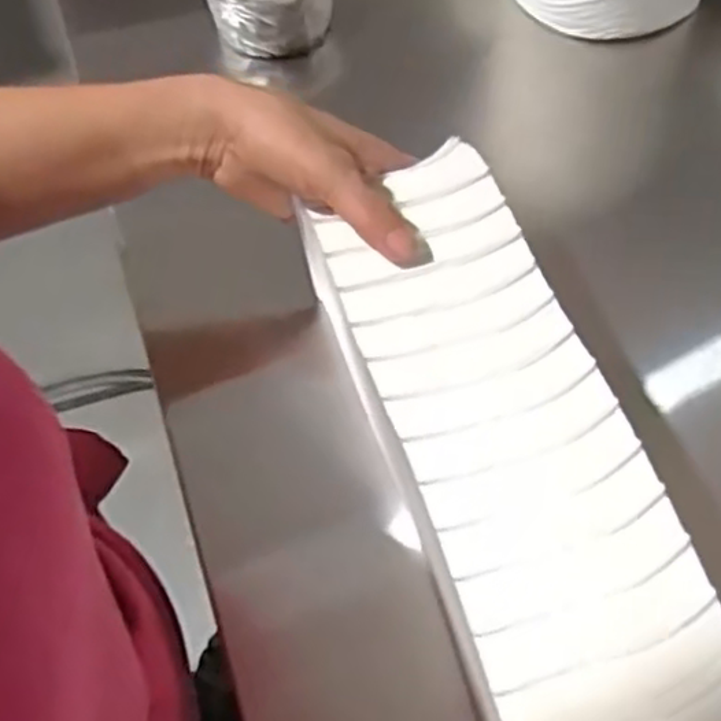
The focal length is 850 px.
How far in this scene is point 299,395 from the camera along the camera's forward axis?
66.5 centimetres

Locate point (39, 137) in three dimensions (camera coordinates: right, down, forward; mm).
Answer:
(-145, -104, 409)

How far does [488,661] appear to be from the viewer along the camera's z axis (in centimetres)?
34.8

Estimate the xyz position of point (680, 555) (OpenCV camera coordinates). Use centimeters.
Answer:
(13.4, 8.1, 35.4)

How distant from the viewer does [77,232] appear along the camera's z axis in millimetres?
595

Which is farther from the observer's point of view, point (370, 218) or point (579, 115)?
point (579, 115)

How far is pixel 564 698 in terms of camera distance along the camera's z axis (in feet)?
1.110

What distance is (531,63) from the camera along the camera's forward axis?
25.72 inches

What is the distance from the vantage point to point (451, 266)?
0.415m

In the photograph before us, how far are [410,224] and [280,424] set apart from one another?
0.916 ft

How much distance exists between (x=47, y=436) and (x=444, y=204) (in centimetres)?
22.9

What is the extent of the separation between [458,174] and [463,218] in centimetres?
2.8

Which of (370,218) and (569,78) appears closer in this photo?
(370,218)

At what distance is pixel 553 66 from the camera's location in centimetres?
65.0

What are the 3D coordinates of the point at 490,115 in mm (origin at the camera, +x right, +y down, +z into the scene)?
(111, -212, 707)

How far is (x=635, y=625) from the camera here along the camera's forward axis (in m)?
0.346

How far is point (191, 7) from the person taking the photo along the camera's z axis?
2.507ft

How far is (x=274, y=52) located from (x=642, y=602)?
45.4 centimetres

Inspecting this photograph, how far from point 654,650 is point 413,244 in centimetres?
20.7

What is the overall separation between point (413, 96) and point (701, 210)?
26.6 centimetres
